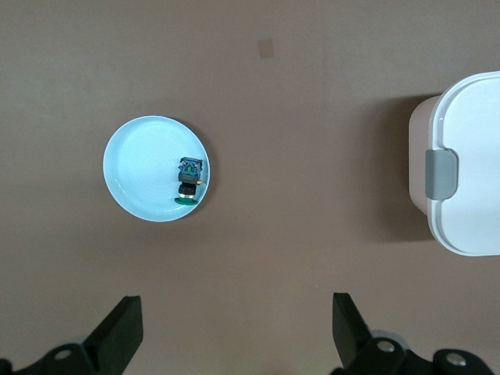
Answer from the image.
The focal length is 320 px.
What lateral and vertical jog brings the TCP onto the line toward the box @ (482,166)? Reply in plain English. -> Move the gripper 11.3 in right and 2.2 in up.
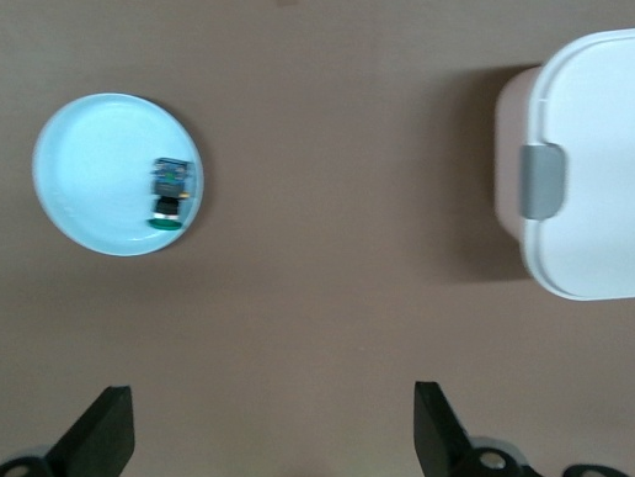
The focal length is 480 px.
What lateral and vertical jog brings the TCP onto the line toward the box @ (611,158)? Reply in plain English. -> Move the gripper 10.6 in right and 3.4 in up.
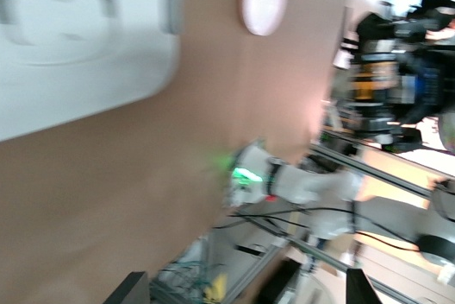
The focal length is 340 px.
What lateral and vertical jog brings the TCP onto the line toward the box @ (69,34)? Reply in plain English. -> Move the gripper 8.4 in left and 6.8 in up.
